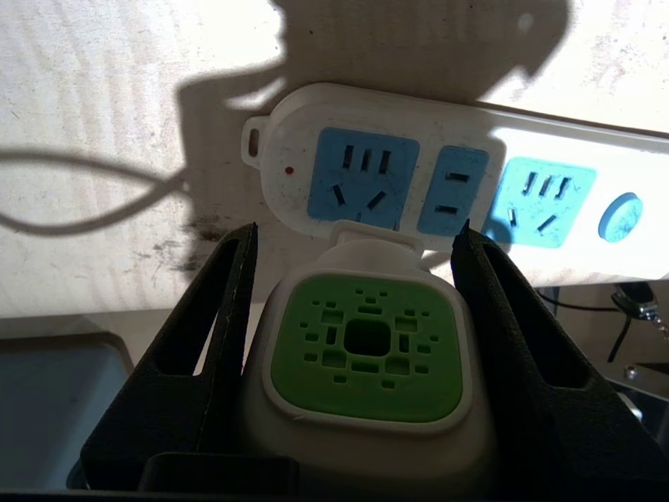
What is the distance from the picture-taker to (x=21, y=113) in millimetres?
172

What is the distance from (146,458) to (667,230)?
199mm

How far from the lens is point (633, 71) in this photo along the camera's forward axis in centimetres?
17.9

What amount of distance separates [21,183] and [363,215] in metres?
0.145

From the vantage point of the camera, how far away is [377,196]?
0.167m

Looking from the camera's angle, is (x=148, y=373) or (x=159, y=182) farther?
(x=159, y=182)

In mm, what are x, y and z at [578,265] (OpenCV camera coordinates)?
(99, 6, 188)

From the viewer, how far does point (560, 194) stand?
172 mm

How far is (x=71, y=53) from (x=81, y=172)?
0.047 meters

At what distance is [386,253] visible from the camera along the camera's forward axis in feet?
0.377

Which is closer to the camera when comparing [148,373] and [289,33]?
[148,373]

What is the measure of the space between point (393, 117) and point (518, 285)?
0.257ft

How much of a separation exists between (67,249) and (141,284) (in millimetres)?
36

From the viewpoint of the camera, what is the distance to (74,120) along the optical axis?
0.574 feet

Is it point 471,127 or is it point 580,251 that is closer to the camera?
point 471,127

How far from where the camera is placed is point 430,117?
158mm

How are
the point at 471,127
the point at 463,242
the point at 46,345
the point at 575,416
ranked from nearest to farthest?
the point at 575,416 < the point at 463,242 < the point at 471,127 < the point at 46,345

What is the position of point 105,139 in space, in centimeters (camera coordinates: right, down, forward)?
(-9.3, -4.5, 17.9)

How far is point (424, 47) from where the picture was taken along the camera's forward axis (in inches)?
6.67

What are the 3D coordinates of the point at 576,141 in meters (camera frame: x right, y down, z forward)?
(0.086, -0.039, 0.165)

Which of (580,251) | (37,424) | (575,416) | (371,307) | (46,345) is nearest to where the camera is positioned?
(575,416)

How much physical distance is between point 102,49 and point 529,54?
0.158 m

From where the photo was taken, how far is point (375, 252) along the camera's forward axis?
0.115m
